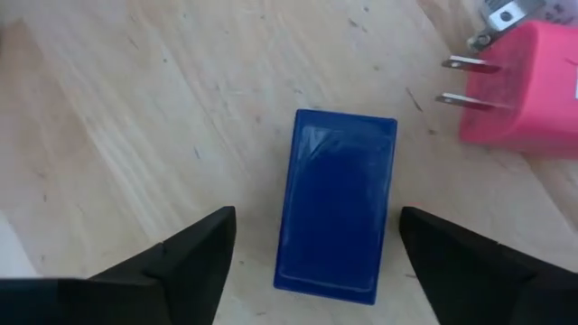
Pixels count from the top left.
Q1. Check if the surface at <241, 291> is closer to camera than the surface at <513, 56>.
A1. No

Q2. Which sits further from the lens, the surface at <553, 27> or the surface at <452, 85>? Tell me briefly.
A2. The surface at <452, 85> sits farther back.

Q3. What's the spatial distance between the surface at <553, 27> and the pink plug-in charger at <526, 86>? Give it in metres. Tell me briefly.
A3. They're about 0.017 m apart.

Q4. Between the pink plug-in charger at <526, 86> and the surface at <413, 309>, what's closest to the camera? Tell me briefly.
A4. It's the pink plug-in charger at <526, 86>.

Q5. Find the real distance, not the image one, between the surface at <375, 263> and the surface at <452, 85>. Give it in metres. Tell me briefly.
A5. That's roughly 0.067 m.

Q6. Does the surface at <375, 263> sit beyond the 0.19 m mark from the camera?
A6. No

